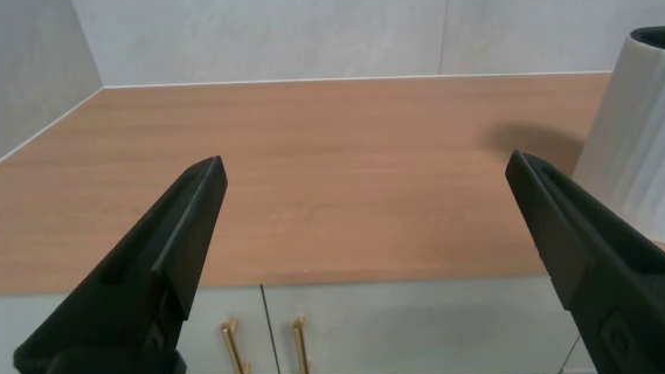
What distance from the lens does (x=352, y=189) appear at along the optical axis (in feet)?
1.606

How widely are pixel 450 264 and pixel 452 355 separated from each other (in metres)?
0.186

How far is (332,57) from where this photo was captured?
84.3 cm

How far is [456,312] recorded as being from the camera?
429mm

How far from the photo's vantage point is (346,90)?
2.648 ft

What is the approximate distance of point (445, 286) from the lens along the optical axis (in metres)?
0.400

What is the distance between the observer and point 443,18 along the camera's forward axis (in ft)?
2.632

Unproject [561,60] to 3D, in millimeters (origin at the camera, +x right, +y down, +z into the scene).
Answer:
(538, -298, 861)

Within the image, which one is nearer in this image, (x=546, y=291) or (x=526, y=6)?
(x=546, y=291)

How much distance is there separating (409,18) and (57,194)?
713 millimetres

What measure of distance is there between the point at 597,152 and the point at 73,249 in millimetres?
591

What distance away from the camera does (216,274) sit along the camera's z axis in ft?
1.243

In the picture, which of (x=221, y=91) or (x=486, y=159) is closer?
(x=486, y=159)

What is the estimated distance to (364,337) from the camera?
0.456m

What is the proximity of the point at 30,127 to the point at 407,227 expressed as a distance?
2.140 feet

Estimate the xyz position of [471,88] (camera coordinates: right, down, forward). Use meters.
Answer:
(0.302, -0.214, 0.807)

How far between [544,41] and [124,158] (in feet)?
2.908

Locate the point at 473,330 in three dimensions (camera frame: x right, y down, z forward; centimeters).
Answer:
(17.1, 17.3, 45.1)

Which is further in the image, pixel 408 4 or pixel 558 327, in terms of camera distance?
pixel 408 4

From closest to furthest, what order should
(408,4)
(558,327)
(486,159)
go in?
(558,327), (486,159), (408,4)

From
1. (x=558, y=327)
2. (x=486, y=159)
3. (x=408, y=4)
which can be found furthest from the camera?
(x=408, y=4)

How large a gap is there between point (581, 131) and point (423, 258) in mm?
435

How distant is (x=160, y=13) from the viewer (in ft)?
2.569
